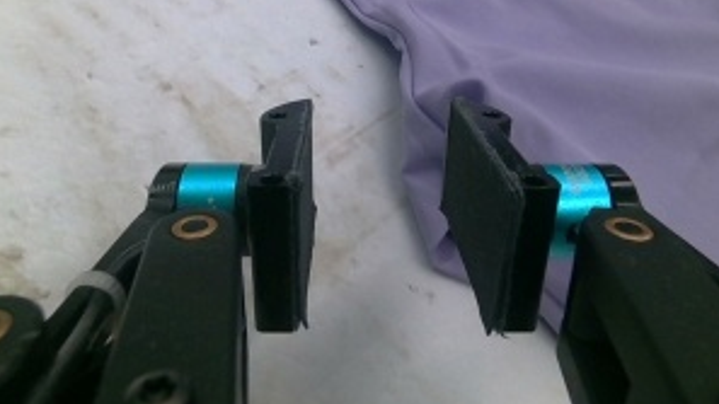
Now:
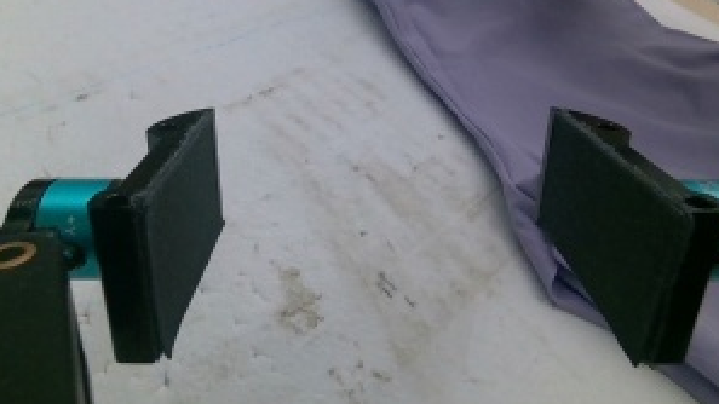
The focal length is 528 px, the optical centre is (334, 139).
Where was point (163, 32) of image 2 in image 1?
out of view
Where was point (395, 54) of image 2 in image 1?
out of view
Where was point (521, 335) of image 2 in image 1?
[371, 346]
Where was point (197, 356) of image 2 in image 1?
out of view
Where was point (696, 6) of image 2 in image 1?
out of view
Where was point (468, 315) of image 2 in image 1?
hidden
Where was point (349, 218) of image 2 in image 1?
[135, 165]
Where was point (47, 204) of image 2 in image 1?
on the gripper
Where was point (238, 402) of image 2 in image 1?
out of view
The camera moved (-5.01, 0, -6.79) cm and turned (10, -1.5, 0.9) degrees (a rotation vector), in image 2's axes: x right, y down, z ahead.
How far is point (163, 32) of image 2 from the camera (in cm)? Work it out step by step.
In image 1: out of view, so can't triangulate
Depth ≈ 24.8 cm
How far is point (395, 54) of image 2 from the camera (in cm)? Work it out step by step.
In image 1: out of view, so can't triangulate
Depth ≈ 27.6 cm
